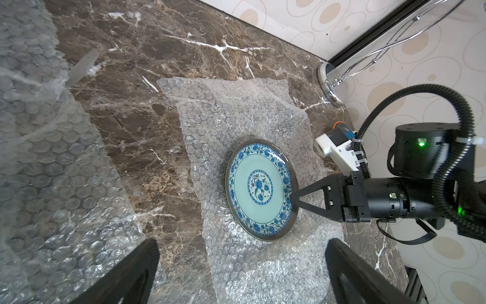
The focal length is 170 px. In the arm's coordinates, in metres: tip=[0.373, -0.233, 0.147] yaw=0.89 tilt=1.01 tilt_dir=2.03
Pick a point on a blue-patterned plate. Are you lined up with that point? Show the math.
Blue-patterned plate: pixel (260, 175)
Where the gripper would land if it went straight down: (177, 239)
Offset right in the image ~ 0.126 m
Offset up in the image ~ 0.091 m
Image right, in the arm's axes = (cos(yaw), sin(yaw)) = (cos(0.89), sin(0.89)) = (0.629, 0.777)
Image up, in the arm's axes = (-sin(yaw), cos(yaw)) = (-0.777, 0.629)
Move = offset right * image right + offset up * image up = 0.126 * (0.629, 0.777) + 0.091 * (-0.777, 0.629) = (0.009, 0.155) m
New position = tip + move = (0.373, -0.233) + (0.009, 0.155) = (0.382, -0.078) m
Distance to move = sqrt(0.009**2 + 0.155**2) = 0.155 m
Lined up (within 0.02 m)? 0.155 >= 0.02, so no
